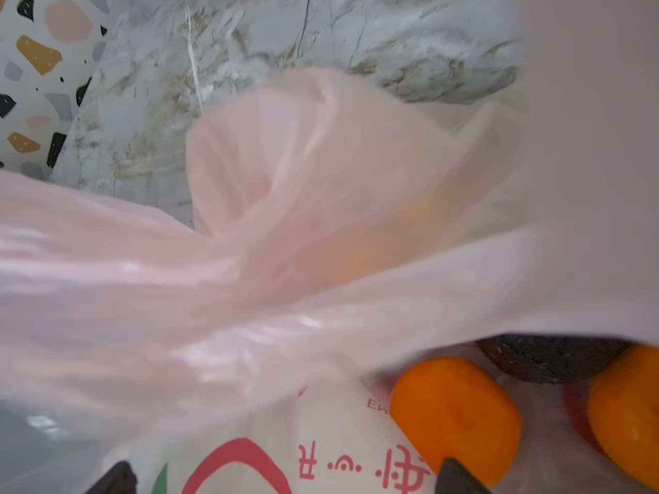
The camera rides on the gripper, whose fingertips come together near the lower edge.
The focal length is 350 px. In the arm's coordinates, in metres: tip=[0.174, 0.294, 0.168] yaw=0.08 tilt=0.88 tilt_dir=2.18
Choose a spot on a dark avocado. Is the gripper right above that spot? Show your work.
Dark avocado: pixel (550, 356)
Where the gripper would land: (380, 432)
Offset right in the picture ≈ 0.075 m
Offset up in the picture ≈ 0.032 m
Picture right, in the arm's axes = (cos(yaw), sin(yaw)) = (cos(0.08), sin(0.08)) = (0.997, 0.080)
Picture up, in the arm's axes = (-sin(yaw), cos(yaw)) = (-0.080, 0.997)
Move = offset right × picture right + offset up × picture up = 0.075 × (0.997, 0.080) + 0.032 × (-0.080, 0.997) = (0.072, 0.038) m
Target = tip + move = (0.174, 0.294) + (0.072, 0.038) = (0.246, 0.332) m
Distance to move = √(0.072² + 0.038²) = 0.081 m
Lined up (within 0.02 m)? 0.081 ≥ 0.02, so no
